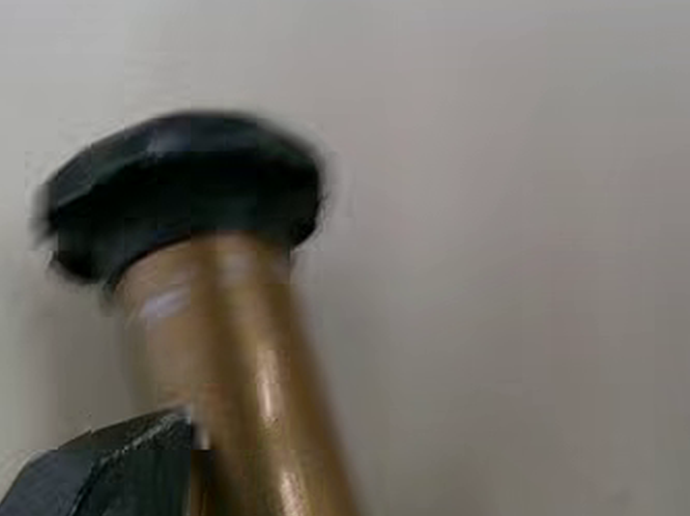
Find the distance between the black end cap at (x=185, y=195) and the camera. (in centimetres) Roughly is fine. About 12cm
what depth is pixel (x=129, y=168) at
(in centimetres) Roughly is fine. About 12cm
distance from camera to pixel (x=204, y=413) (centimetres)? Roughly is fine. About 11cm
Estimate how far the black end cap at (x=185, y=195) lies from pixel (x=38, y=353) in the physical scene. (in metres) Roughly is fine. About 0.04m
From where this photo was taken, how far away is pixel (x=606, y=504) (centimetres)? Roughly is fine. About 13cm
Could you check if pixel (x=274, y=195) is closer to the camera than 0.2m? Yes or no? Yes
